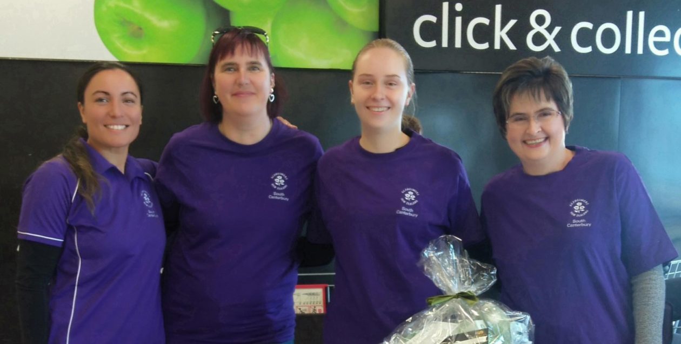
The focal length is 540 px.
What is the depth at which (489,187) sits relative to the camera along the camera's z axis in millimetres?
1783

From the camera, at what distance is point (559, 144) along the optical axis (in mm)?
1646

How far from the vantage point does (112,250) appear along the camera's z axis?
164 cm

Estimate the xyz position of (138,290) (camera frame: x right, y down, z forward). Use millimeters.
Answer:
(-641, 376, 1694)

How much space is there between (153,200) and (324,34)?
135 cm

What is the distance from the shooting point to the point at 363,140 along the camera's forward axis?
175cm

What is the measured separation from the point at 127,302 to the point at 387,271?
815mm

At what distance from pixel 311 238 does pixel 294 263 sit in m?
0.11

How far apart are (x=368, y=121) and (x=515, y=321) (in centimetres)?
72

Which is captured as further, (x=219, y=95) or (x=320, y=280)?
(x=320, y=280)

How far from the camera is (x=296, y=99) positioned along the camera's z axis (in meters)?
2.77

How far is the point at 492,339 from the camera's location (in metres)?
1.25

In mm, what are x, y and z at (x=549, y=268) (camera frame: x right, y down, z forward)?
(599, 277, 1532)

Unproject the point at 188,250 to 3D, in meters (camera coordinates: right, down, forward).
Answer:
(-0.51, 0.27, 1.81)

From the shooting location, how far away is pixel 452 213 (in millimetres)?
1676

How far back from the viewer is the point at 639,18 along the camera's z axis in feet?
9.41

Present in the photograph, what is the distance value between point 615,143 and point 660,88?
400 mm

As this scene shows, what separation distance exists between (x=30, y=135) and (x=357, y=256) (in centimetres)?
191

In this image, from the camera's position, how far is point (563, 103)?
5.41 feet

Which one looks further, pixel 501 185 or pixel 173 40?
pixel 173 40

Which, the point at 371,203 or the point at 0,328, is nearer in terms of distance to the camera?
the point at 371,203
